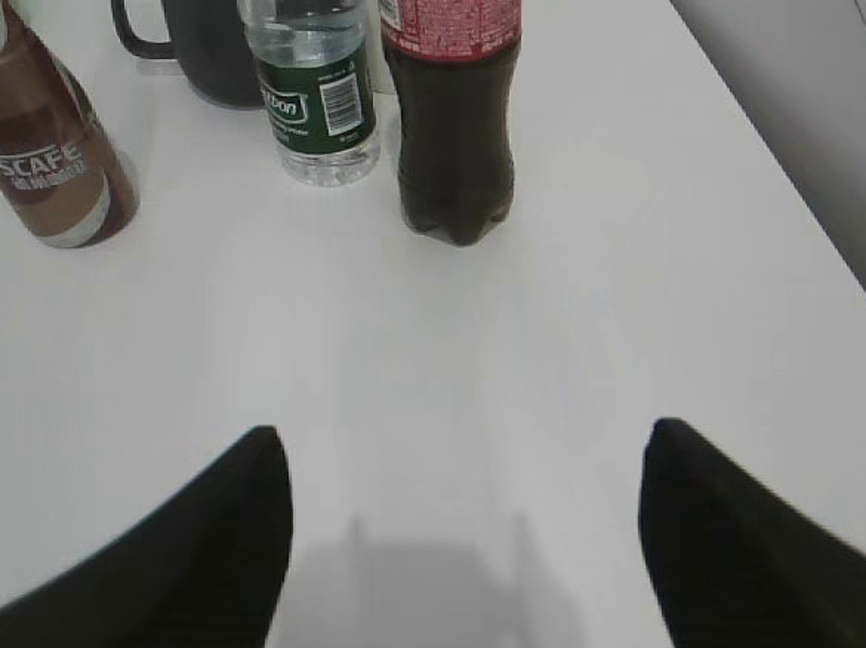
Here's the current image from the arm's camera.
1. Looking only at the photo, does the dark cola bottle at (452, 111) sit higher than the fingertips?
Yes.
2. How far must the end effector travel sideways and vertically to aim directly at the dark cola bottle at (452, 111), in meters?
0.003 m left and 0.025 m up in the gripper frame.
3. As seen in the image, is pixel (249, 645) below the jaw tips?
Yes.
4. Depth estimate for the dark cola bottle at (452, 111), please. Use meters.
Looks like 0.337 m.
